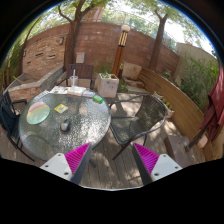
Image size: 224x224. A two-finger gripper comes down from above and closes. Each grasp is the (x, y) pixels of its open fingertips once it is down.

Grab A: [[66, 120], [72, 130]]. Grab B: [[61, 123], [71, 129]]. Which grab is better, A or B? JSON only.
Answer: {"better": "B", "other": "slips"}

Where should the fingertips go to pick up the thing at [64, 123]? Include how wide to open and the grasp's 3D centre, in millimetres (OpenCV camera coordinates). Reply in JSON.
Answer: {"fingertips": [[59, 126], [71, 128]], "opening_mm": 80, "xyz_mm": [-278, 93, 457]}

